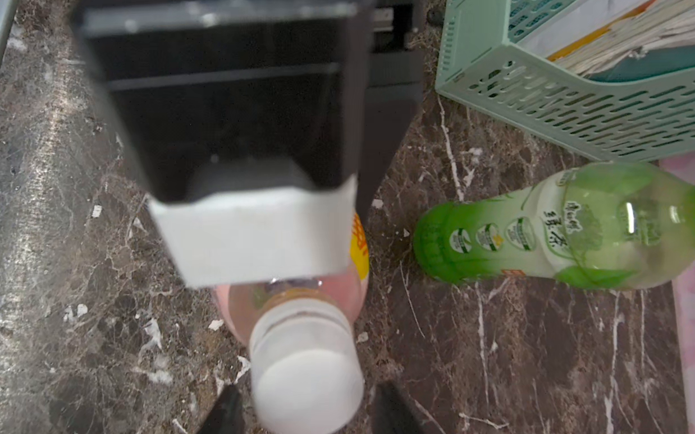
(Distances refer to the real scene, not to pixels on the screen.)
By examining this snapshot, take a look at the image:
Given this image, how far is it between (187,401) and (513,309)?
311 mm

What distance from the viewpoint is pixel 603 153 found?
459 millimetres

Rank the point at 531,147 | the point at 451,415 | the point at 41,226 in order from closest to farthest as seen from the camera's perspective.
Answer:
1. the point at 41,226
2. the point at 451,415
3. the point at 531,147

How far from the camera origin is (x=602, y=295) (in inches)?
17.90

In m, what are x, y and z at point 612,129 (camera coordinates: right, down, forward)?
(0.267, -0.086, 0.411)

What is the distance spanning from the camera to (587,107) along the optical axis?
0.382 meters

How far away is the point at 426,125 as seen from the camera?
1.265 ft

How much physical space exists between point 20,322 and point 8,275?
0.102ft

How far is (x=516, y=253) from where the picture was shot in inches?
10.26

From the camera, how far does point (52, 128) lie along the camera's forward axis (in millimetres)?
251

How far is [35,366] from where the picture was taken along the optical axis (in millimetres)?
235

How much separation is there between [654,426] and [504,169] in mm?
307

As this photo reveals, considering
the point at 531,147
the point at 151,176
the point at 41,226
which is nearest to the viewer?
the point at 151,176

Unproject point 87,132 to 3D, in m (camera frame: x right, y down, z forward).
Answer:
(-0.196, -0.059, 0.260)

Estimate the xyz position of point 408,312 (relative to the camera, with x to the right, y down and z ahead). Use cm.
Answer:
(5.3, 7.9, 35.3)

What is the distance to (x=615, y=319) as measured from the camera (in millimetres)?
457

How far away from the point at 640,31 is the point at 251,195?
1.169 ft

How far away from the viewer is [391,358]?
34.0cm

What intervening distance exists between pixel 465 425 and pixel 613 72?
31.2 cm

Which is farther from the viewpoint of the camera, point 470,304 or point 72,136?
point 470,304

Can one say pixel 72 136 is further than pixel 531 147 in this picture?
No

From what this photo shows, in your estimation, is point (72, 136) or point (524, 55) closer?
point (72, 136)

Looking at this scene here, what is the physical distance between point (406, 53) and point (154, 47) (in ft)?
0.316
